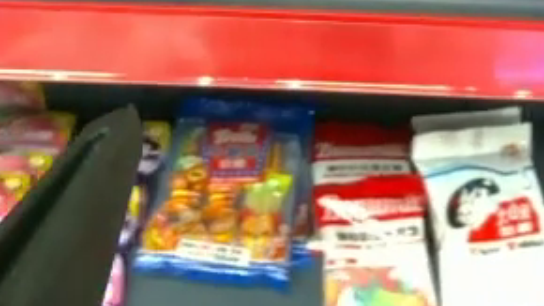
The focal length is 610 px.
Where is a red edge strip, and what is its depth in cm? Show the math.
Position in the image: (85, 42)
Edge pixels: (401, 93), (404, 16)
Size in pixels = sqrt((404 - 401)**2 + (93 - 16)**2) = 77 px
Actual size ~ 3.9 cm
Distance = focal length * actual size / size in pixels = 610 * 3.9 / 77 = 30.9 cm
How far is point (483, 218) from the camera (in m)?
0.656
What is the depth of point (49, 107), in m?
0.771
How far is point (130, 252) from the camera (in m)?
0.650
